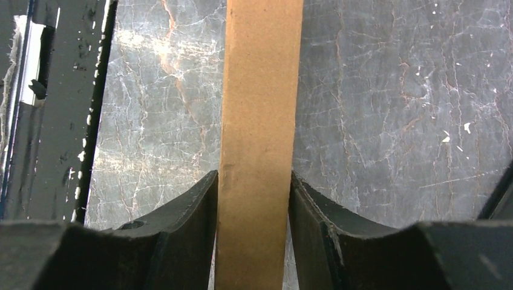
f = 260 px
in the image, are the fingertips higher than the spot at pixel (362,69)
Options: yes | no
no
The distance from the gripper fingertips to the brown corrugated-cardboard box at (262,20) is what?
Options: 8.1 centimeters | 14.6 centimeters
8.1 centimeters
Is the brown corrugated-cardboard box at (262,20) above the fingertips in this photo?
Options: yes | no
yes
